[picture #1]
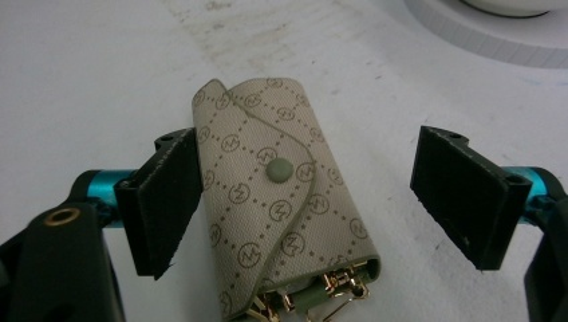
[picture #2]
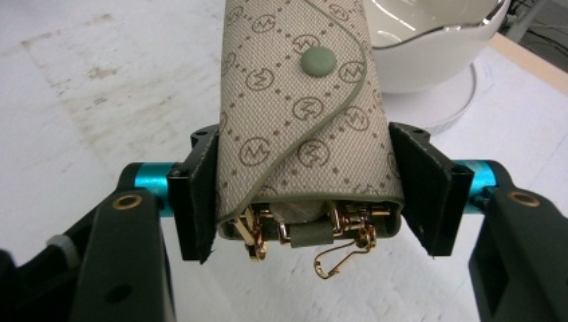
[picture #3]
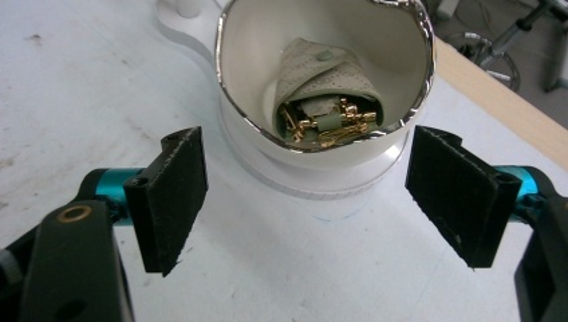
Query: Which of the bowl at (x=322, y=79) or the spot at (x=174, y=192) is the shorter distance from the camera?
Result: the spot at (x=174, y=192)
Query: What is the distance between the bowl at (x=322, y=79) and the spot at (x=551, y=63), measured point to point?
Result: 161.5 centimetres
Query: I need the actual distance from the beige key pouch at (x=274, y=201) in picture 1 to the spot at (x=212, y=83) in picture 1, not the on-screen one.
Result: 7.1 centimetres
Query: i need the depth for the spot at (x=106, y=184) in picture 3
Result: 8.0 centimetres
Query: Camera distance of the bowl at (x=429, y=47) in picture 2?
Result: 16.2 centimetres
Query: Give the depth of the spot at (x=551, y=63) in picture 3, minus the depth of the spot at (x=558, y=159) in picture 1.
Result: 109.7 centimetres
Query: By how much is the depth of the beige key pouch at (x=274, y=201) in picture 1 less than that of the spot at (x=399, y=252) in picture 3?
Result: 11.8 centimetres
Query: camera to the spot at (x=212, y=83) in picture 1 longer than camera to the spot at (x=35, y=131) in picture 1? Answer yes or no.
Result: no
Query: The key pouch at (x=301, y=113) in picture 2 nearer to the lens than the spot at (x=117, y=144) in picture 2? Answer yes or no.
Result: yes
